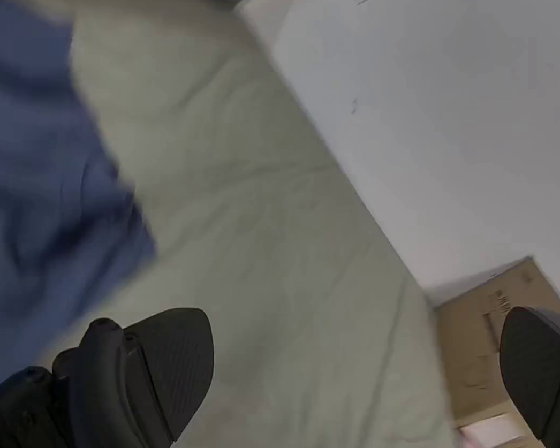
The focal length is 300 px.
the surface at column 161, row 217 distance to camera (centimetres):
37
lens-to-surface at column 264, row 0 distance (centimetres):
95
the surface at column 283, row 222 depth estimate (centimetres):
60
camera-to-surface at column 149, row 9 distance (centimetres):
49
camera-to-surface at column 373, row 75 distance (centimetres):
93
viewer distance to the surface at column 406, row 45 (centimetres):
85
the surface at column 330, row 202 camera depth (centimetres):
84
